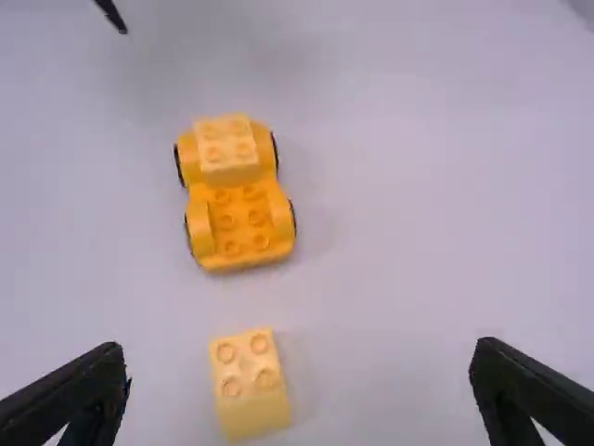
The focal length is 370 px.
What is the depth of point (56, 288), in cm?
19.8
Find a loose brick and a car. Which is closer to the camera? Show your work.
Loose brick: pixel (248, 384), depth ~ 16.8 cm
Car: pixel (240, 224), depth ~ 19.9 cm
Comparison: 16.8 < 19.9
Closer: loose brick
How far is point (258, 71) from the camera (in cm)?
28.0
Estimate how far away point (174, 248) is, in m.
0.214
